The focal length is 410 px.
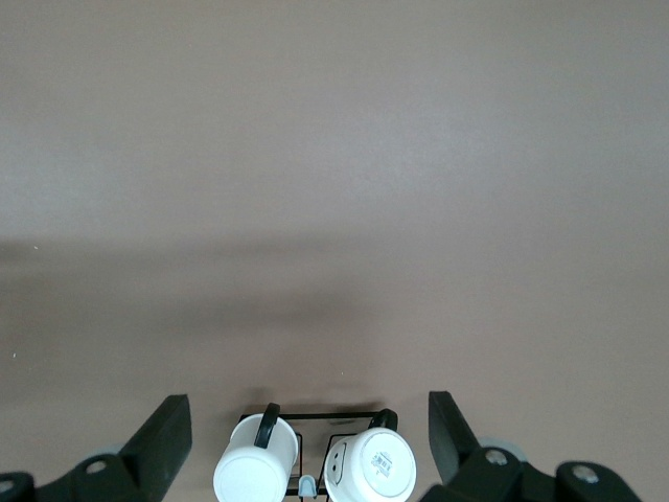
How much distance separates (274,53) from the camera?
53.9 centimetres

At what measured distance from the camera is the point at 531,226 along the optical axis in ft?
1.870

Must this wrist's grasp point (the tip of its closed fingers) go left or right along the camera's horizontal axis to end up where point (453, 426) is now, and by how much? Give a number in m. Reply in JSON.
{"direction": "right", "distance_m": 0.046}

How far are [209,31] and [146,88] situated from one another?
11.5 cm

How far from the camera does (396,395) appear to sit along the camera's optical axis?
61.2cm

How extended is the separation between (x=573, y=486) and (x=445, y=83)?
54.0 centimetres

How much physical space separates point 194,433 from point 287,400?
157 mm

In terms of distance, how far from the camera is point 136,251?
22.96 inches

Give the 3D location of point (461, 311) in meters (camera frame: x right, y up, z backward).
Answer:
(0.182, -0.085, -0.590)

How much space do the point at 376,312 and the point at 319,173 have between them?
0.709ft

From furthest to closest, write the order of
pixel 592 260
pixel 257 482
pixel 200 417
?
pixel 200 417 > pixel 592 260 > pixel 257 482

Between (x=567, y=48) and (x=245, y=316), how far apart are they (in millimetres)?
576

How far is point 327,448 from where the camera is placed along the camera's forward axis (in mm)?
620

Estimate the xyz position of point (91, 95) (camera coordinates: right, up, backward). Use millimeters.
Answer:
(-337, 216, -550)

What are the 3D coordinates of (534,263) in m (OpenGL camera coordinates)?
(0.283, -0.015, -0.578)

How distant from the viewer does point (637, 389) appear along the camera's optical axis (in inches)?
23.78

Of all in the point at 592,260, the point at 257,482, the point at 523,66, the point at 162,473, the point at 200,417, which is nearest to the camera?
the point at 162,473

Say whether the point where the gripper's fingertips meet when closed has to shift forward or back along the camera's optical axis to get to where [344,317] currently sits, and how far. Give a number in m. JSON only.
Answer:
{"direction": "forward", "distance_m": 0.430}

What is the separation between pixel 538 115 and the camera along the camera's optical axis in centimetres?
54.7

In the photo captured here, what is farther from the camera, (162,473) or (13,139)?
(13,139)

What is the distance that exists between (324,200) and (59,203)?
380 mm

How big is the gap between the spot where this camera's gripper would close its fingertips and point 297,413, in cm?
49.4

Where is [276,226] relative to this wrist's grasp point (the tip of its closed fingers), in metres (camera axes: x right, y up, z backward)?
(-0.075, 0.097, -0.411)

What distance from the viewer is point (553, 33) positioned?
531 mm

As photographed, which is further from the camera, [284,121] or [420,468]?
[420,468]

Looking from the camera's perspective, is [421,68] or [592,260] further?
[592,260]

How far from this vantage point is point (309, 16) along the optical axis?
0.531 meters
